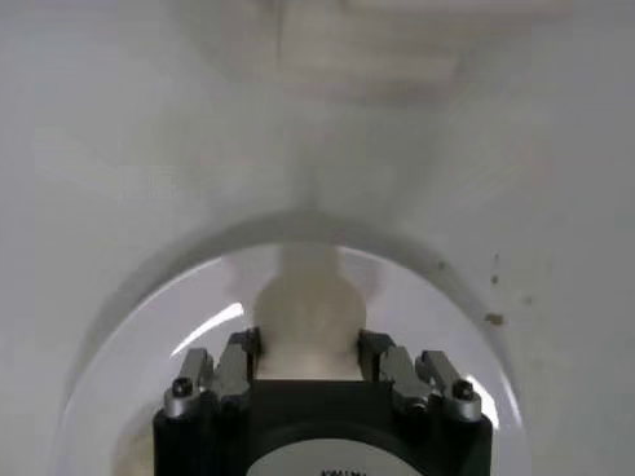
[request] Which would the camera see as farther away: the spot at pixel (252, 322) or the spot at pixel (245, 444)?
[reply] The spot at pixel (252, 322)
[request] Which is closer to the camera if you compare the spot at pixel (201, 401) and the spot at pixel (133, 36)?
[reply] The spot at pixel (201, 401)
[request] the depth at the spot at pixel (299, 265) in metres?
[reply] About 0.292 metres
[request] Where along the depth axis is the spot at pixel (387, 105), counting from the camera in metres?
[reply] About 0.331 metres
